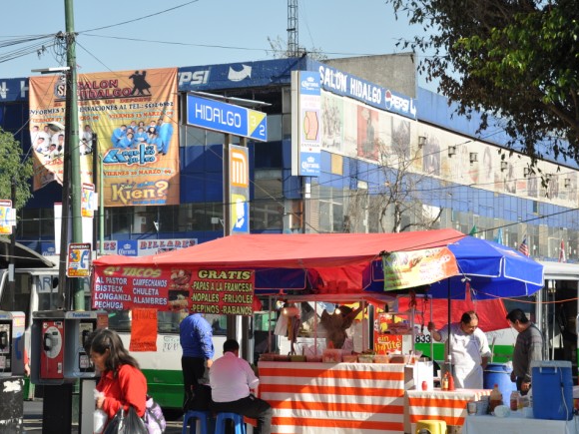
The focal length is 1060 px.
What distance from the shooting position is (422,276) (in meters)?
11.6

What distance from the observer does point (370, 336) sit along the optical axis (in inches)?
741

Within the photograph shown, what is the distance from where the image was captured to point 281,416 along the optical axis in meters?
13.0

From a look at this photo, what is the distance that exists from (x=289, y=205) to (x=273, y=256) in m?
32.1

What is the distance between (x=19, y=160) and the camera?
1853 inches

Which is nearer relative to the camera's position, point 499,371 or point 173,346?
point 499,371

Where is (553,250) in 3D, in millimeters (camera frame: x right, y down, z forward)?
(16722, 2150, 67185)

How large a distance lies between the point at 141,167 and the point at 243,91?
5.79m

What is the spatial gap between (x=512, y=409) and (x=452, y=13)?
671cm

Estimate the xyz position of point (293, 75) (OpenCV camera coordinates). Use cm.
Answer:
(19, -593, 4429)

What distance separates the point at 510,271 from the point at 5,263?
1314 cm

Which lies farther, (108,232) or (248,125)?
(108,232)

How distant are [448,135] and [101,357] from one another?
47911mm

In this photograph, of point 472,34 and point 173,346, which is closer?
point 472,34

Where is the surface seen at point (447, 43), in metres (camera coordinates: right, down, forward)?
(2.38, -2.61, 15.94)

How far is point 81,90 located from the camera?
156ft

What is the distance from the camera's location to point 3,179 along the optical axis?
45650mm

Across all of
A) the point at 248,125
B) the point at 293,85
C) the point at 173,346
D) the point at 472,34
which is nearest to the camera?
the point at 472,34

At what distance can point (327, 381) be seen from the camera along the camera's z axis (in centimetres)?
1282

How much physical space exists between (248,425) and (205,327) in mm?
1796

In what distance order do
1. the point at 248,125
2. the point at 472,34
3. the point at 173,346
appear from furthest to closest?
the point at 248,125 > the point at 173,346 > the point at 472,34

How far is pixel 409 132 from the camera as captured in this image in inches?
2004

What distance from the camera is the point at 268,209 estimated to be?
4512 cm
